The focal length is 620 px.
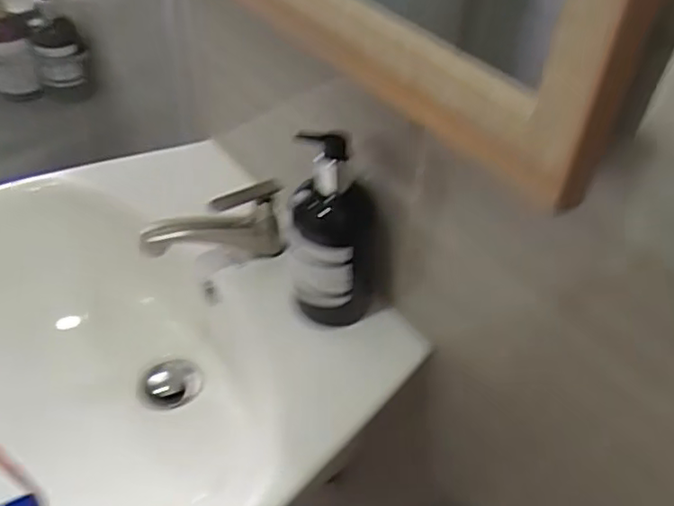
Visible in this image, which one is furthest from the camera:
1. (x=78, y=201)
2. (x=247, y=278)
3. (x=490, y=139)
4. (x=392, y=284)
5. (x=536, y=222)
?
(x=78, y=201)

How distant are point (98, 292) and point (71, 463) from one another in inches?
7.19

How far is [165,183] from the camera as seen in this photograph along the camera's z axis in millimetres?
724

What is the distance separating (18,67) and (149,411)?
0.675 meters

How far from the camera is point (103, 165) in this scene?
0.724 m

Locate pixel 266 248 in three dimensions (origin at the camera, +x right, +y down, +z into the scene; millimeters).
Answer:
(-70, -5, 625)

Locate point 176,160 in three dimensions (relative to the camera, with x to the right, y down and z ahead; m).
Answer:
(-0.186, -0.108, 0.733)

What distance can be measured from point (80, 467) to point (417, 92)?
48.2cm

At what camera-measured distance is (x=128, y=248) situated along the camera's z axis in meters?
0.712

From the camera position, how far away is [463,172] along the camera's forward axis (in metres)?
0.463

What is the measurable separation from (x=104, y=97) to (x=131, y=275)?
0.452 m

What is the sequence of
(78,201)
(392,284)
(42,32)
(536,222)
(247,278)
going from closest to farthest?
(536,222), (392,284), (247,278), (78,201), (42,32)

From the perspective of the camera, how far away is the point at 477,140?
0.375 meters

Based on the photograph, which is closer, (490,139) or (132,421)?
(490,139)

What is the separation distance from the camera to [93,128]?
1066mm

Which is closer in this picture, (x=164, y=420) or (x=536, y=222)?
(x=536, y=222)

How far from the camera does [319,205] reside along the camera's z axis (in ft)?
1.641

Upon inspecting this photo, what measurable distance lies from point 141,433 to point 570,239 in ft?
1.502

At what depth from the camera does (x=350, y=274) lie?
1.717 feet

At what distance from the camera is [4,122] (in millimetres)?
1087

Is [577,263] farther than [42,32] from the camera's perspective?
No

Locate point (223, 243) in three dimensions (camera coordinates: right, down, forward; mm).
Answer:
(-111, -9, 615)

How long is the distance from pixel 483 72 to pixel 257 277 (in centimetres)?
34.5
